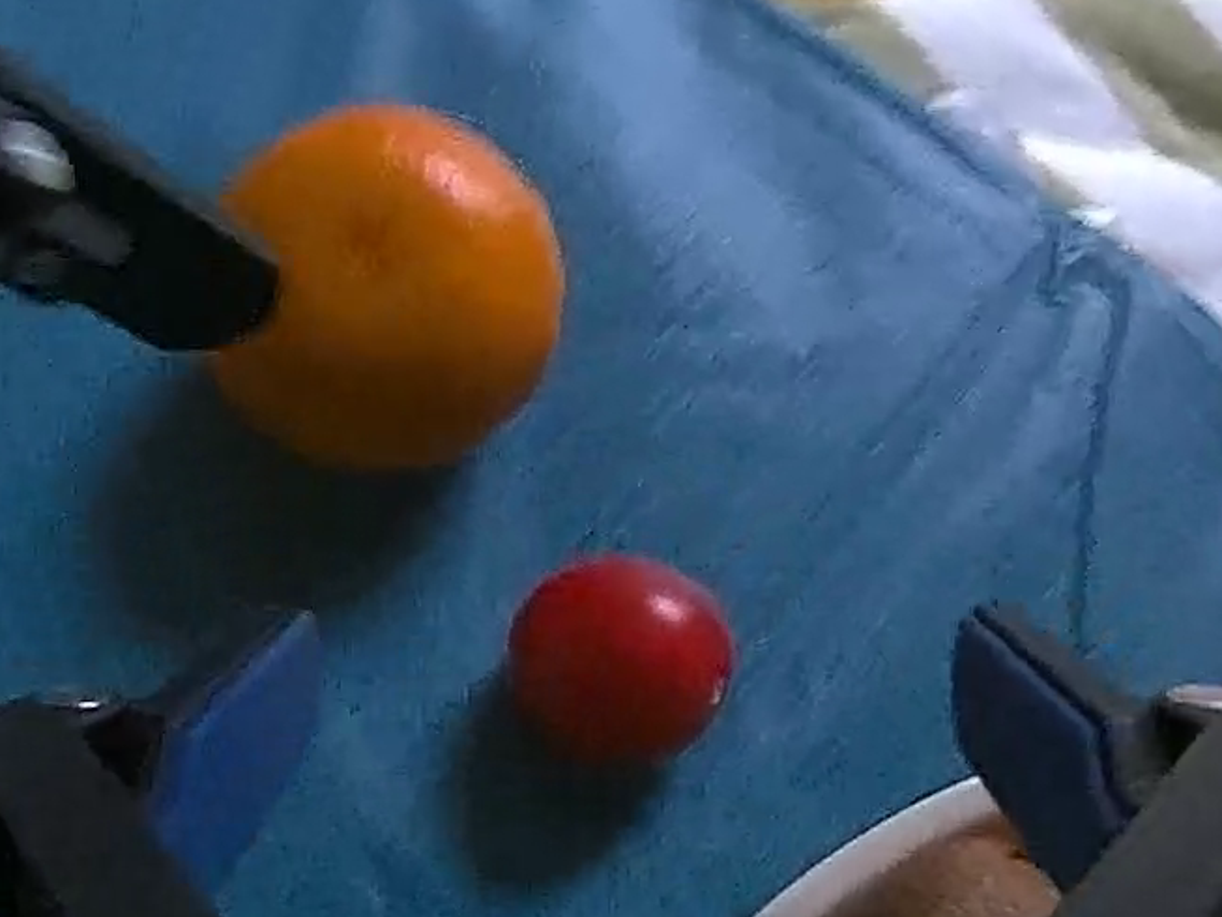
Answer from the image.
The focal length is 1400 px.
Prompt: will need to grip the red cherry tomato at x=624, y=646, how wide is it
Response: ~33 mm.

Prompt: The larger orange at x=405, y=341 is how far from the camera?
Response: ~202 mm.

